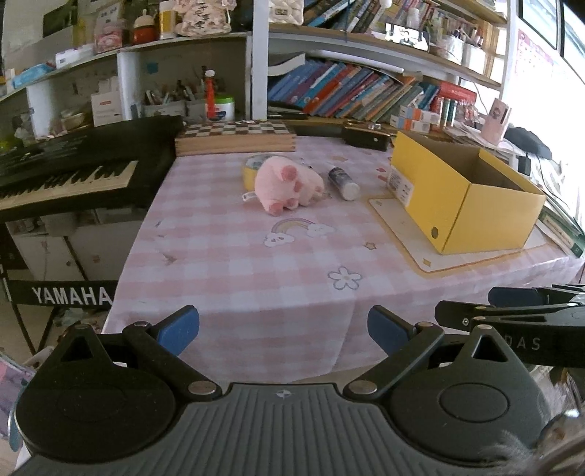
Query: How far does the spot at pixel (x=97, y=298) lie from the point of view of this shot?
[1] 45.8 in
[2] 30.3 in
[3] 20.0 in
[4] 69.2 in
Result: 2
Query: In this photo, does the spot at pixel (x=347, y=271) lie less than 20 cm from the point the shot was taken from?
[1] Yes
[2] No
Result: 2
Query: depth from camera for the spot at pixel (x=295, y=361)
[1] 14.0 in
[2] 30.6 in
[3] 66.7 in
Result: 1
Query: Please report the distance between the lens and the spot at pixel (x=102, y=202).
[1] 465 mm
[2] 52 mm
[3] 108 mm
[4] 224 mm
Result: 1
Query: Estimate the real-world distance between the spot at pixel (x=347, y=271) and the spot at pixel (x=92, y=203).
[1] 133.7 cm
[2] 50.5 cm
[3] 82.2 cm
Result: 2
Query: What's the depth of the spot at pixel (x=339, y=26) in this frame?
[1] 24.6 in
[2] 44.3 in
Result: 1
